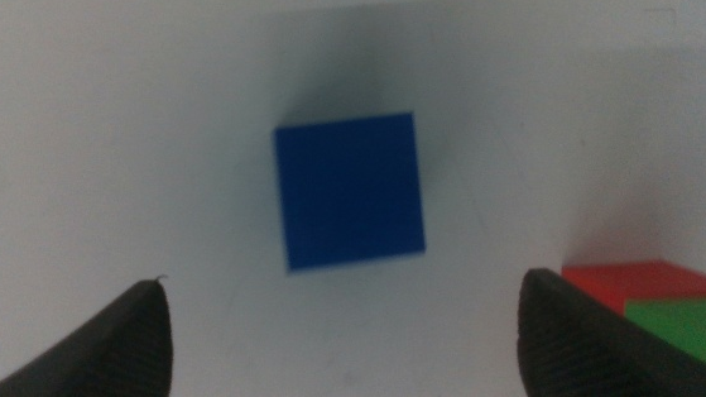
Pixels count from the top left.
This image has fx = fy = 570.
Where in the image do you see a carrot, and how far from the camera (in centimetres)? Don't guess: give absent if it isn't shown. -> absent
